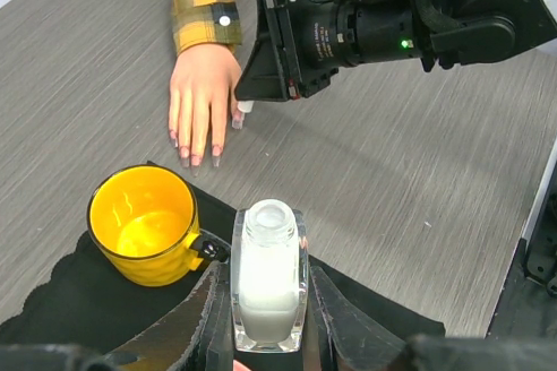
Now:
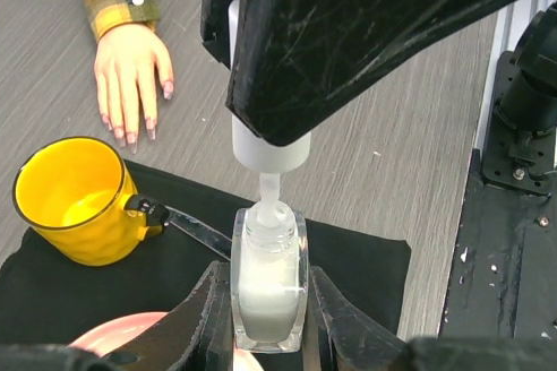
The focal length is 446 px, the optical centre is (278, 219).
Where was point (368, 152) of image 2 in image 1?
[419, 220]
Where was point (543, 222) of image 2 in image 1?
out of view
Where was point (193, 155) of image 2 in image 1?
[251, 189]
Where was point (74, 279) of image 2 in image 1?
[122, 295]
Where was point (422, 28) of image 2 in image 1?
moved
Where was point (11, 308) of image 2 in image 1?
[60, 311]
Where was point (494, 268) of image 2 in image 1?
hidden
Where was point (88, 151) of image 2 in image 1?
[164, 182]
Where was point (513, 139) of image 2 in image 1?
out of view
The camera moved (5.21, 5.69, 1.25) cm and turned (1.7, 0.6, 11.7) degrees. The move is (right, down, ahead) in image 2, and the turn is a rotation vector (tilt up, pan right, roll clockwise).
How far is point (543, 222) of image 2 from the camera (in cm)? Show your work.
Match in image 1: out of view, so can't triangulate
Depth by eye ≈ 42.6 cm
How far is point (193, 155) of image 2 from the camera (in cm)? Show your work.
Match in image 1: (251, 189)
Lens distortion: small
With the camera's turn undone = (251, 189) rotated by (-1.7, -0.6, -11.7) degrees = (242, 209)
Parallax in y = 209 - 155 = 54 px
Pixels from centre = 209 - 219 = -10 px
Depth = (focal length · move down - pixels from centre · move ahead) / parallax = (446 · 5.69 - (-10) · 1.25) / 54 = (2537.74 - (-12.5)) / 54 = 2550.24 / 54 = 47.2 cm
